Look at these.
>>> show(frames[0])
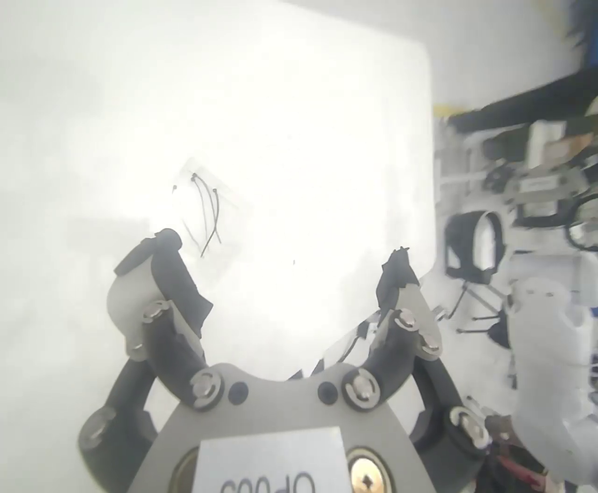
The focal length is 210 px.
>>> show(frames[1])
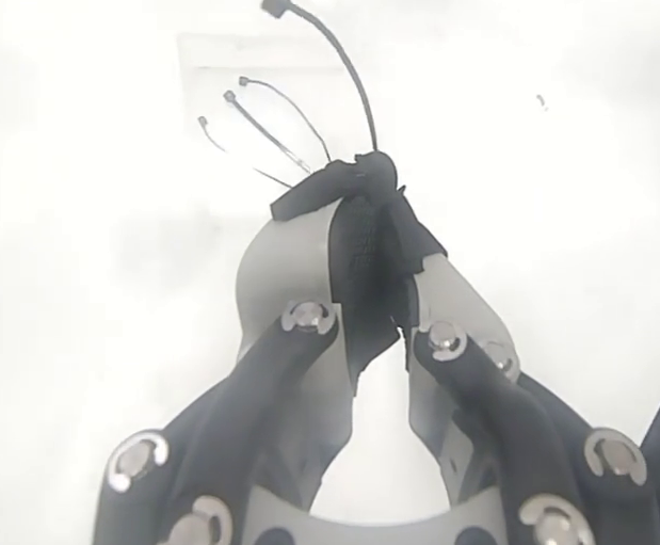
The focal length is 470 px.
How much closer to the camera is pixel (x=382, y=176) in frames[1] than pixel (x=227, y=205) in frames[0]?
17.6 cm
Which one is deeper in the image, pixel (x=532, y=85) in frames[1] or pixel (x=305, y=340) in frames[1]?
pixel (x=532, y=85) in frames[1]
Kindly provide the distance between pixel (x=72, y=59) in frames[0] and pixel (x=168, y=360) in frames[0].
31.0 cm
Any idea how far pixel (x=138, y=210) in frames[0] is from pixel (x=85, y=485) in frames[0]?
32.2 cm
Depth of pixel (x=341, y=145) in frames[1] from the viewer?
26.8 cm
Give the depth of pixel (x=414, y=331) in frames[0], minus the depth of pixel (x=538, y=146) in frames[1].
-21.4 cm
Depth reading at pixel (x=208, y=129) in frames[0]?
27.3 cm
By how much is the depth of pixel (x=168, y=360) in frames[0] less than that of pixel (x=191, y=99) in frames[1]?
18.5 cm
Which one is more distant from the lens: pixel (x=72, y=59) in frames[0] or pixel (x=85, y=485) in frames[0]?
pixel (x=85, y=485) in frames[0]
